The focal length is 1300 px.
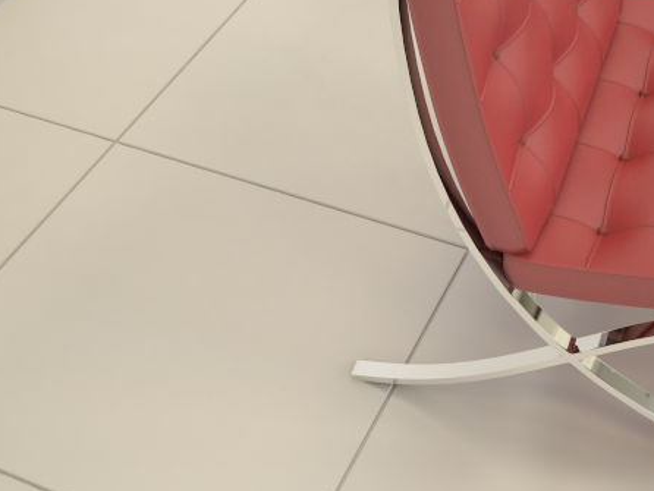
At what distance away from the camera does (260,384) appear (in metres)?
1.99

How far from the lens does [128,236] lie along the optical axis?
223 centimetres

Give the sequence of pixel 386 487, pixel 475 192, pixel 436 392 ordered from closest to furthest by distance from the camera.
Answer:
1. pixel 475 192
2. pixel 386 487
3. pixel 436 392

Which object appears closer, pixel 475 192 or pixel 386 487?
pixel 475 192

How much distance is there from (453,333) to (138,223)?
0.59m

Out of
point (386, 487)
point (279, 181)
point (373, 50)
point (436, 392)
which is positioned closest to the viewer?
point (386, 487)

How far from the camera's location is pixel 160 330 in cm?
207

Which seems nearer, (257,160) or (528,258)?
(528,258)

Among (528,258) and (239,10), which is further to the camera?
(239,10)

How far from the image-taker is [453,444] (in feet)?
6.24

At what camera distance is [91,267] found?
2173 millimetres

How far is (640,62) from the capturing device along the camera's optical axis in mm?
2008

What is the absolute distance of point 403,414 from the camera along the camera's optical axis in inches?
76.5

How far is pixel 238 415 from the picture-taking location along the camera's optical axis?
195 cm

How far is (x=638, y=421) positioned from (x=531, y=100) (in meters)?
0.54

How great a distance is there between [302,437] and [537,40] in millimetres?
668

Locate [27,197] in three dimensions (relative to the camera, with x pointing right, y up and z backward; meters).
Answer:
(-0.53, 0.09, -2.30)

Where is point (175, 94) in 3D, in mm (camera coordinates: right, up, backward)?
(-295, 294, -2509)

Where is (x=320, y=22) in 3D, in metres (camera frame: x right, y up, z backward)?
(-0.01, 0.46, -2.67)

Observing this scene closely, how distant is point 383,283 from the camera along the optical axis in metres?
2.13

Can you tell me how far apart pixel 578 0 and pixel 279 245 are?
25.5 inches

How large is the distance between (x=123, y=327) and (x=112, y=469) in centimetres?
27

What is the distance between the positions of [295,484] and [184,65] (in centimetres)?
103
